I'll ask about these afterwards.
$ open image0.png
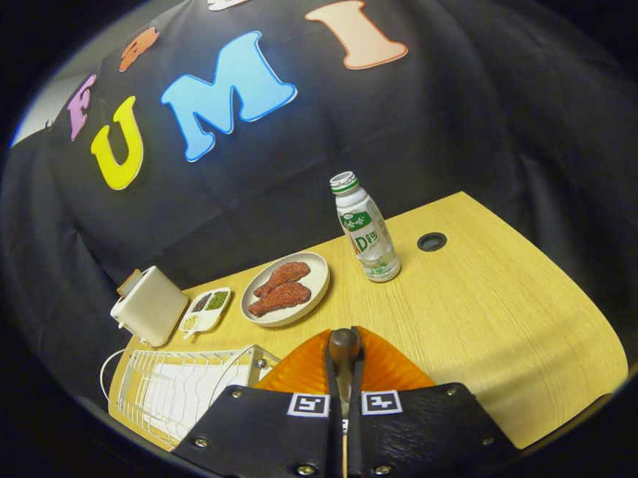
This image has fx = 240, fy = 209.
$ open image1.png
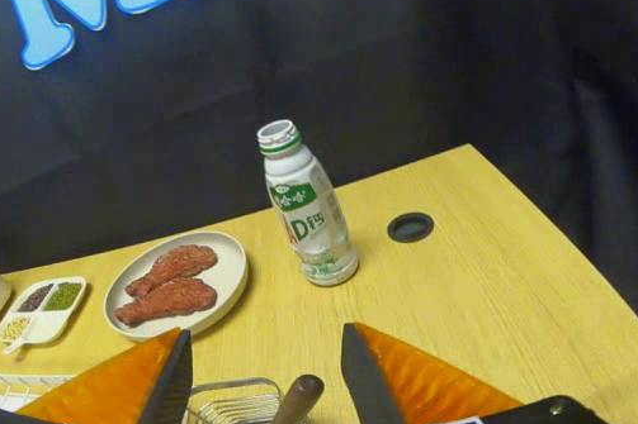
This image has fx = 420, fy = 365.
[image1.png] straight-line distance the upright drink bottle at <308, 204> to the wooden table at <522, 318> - 21.5 centimeters
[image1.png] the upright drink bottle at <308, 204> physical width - 5.6 centimeters
